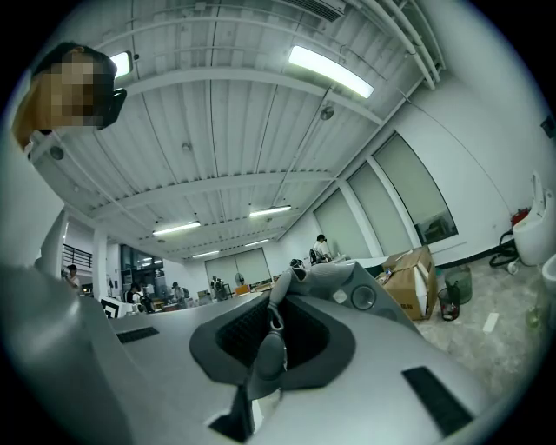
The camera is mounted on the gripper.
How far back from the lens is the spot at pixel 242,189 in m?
2.74
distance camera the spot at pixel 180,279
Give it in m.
4.70
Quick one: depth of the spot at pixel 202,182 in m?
2.07
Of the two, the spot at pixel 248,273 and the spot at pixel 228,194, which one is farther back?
spot at pixel 248,273
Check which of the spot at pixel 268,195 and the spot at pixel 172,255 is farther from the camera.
spot at pixel 172,255
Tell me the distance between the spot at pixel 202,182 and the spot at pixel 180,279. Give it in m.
5.02
